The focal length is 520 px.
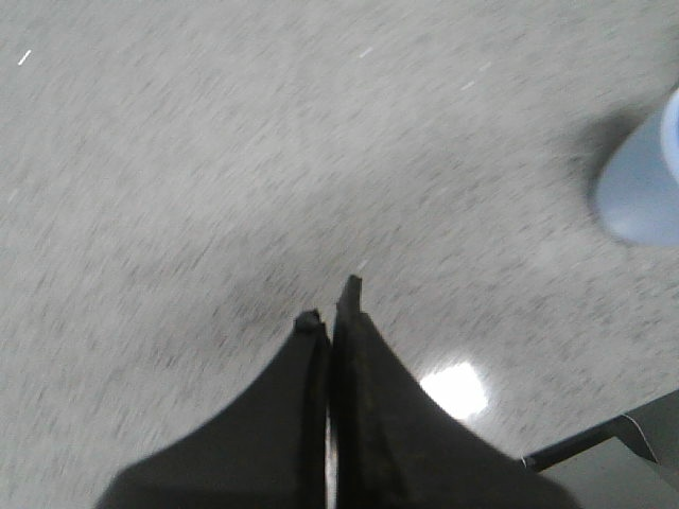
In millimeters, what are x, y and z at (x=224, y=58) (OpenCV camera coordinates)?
(-80, -118, 359)

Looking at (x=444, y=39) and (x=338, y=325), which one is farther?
(x=444, y=39)

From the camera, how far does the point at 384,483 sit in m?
0.062

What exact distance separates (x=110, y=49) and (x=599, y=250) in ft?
1.145

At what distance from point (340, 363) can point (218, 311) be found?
0.226 meters

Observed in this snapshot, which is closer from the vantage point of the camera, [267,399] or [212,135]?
[267,399]

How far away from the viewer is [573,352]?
0.310m

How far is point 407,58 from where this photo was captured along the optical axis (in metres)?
0.355

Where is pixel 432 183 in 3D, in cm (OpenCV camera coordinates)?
(5.9, -3.0, 33.5)

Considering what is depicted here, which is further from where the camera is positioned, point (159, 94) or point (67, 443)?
point (159, 94)

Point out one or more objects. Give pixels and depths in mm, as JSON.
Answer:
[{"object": "blue cup", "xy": [642, 186], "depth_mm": 258}]

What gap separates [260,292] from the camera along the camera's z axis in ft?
1.057

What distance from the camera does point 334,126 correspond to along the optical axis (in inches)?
13.60

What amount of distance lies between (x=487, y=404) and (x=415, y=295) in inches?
2.94

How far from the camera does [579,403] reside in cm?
30.3

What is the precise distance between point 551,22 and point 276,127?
20.1 centimetres

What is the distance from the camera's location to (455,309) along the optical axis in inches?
12.48

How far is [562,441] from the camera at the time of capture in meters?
0.312
